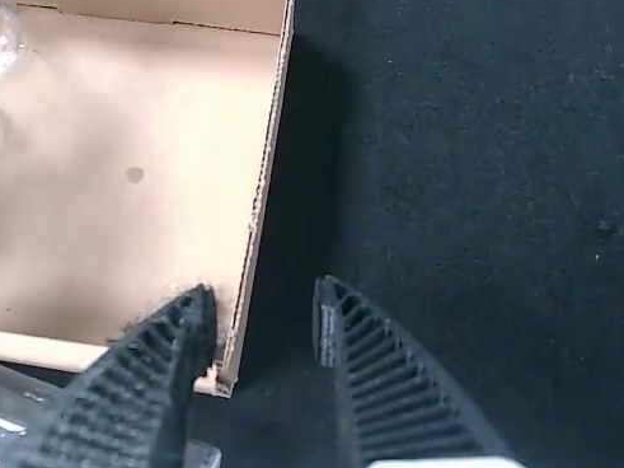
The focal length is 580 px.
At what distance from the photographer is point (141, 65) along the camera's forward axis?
23.7 cm

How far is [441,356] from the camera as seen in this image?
0.204 m

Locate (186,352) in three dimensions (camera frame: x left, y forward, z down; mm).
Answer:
(26, 116, 24)

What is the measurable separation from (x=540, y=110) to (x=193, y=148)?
138 millimetres

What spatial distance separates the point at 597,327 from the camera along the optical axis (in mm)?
209

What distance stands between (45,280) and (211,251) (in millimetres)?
62

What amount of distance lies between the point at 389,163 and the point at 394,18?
0.224 feet

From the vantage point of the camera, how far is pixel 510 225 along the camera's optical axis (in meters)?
0.220

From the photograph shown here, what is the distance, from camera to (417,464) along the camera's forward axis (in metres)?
0.086

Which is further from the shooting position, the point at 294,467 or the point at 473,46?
the point at 473,46

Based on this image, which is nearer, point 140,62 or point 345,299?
point 345,299

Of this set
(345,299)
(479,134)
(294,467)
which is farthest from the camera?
(479,134)

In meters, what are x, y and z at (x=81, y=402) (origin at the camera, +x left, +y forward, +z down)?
(0.039, 0.096, 0.028)

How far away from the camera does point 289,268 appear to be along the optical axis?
0.695ft

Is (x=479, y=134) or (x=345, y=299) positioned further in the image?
(x=479, y=134)

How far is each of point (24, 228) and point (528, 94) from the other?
204 mm

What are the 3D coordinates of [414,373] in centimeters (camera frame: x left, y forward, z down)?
(-1.9, 10.9, 2.6)

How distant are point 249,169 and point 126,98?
0.199 ft

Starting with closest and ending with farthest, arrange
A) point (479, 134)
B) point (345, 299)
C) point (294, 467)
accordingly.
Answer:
point (345, 299) < point (294, 467) < point (479, 134)

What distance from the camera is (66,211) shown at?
215 millimetres

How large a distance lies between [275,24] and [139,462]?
194 millimetres

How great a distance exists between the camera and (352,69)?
24.0 cm

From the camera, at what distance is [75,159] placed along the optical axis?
22.2 centimetres
